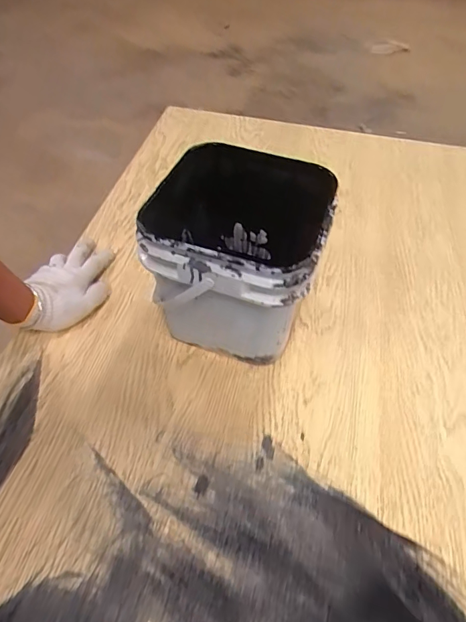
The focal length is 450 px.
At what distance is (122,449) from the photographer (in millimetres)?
537

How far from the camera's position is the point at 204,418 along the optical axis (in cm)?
56.5

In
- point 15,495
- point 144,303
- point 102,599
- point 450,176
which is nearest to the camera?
point 102,599

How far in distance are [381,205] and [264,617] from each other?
26.43 inches

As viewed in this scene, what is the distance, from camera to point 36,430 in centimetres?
54.8

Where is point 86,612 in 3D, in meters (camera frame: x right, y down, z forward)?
(-0.140, 0.289, 0.438)

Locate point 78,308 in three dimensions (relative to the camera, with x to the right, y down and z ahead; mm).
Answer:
(-218, -4, 635)

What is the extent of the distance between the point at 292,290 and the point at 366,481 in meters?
0.24

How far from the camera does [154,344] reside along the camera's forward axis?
0.63 m

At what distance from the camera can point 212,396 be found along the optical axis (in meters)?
0.58

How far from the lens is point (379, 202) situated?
0.83m

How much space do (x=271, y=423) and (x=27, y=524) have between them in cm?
29.2

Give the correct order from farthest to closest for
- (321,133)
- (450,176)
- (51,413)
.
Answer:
(321,133) → (450,176) → (51,413)

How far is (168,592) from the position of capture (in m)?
0.45

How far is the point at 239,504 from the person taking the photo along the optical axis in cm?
50.2

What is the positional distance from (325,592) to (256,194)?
47.1 cm

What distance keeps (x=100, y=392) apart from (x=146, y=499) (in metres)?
0.15

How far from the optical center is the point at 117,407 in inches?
22.42

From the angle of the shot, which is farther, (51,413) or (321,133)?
(321,133)

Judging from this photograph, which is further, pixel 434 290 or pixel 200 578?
pixel 434 290

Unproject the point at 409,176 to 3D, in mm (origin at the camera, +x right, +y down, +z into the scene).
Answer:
(351, -268, 875)

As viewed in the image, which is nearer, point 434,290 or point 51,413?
point 51,413

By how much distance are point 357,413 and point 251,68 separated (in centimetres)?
239.1
